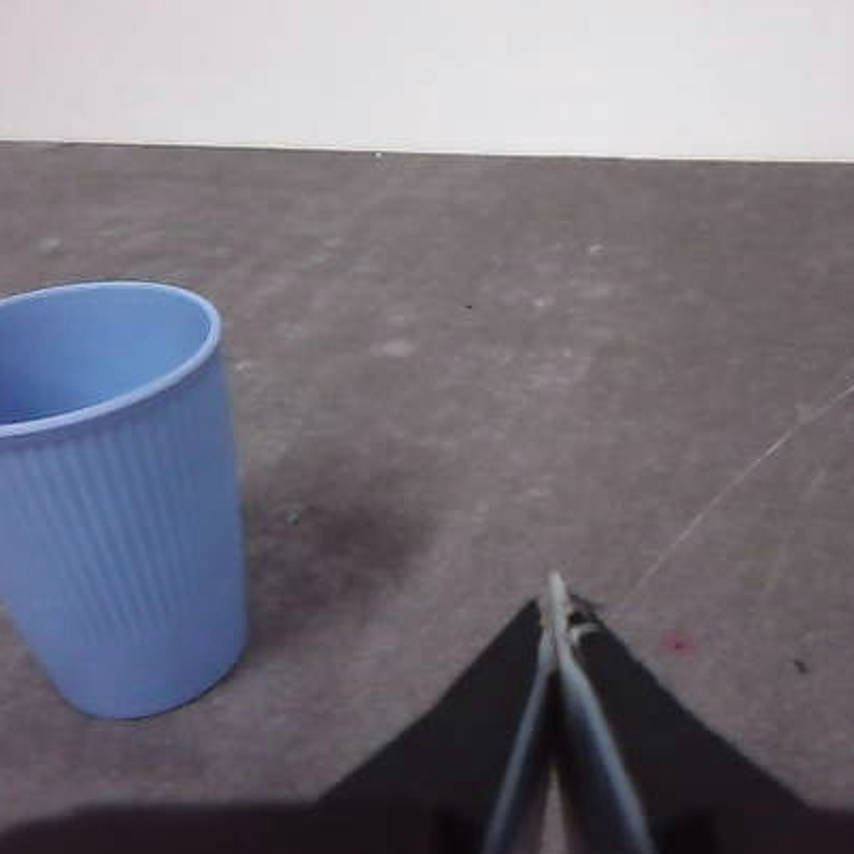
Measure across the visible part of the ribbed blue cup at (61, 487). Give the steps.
True size ≈ 12.2 cm
Edges: (39, 291), (87, 713)
Size in pixels = √((87 − 39)² + (713 − 291)²) = 425 px
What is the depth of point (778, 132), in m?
0.703
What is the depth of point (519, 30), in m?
0.694
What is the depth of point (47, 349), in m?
0.280
